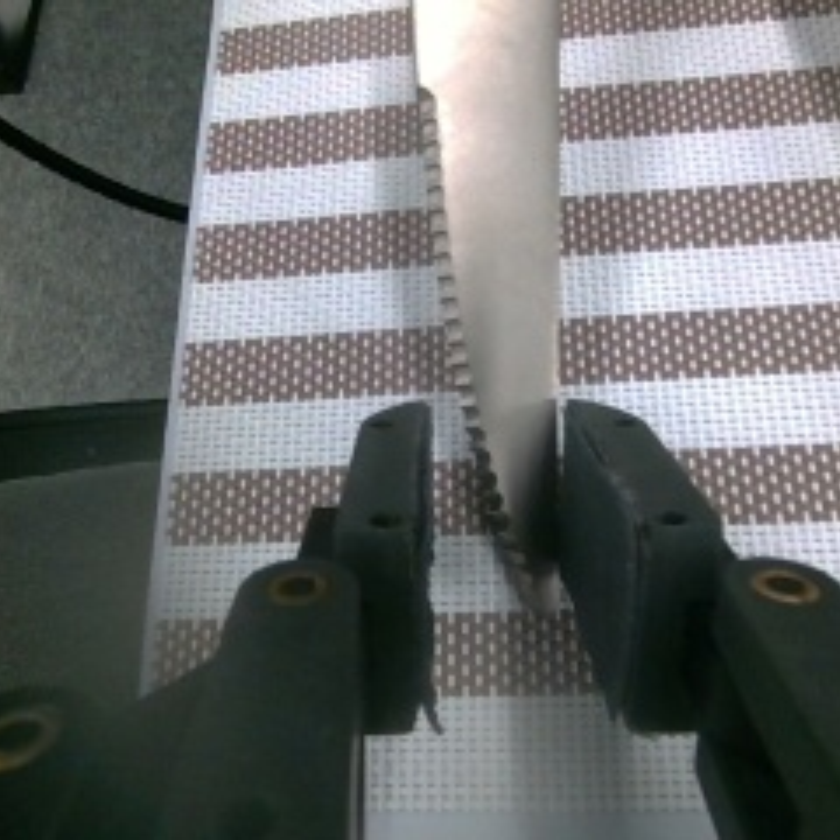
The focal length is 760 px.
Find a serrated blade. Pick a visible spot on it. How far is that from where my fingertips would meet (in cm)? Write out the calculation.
Where the fingertips would meet: at (492, 462), depth ≈ 11.2 cm
Serrated blade: at (481, 40), depth ≈ 10.3 cm
Ahead = object depth − fingertip depth = 10.3 − 11.2 = -0.9 cm
Right of the fingertips ≈ -0.2 cm
Down from the fingertips ≈ -5.8 cm
Total distance = √(ahead² + right² + down²) = √((-0.9)² + (-0.2)² + (-5.8)²) = 5.9 cm
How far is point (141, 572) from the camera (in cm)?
23.0
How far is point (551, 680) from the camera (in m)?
0.105
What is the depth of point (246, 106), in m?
0.143
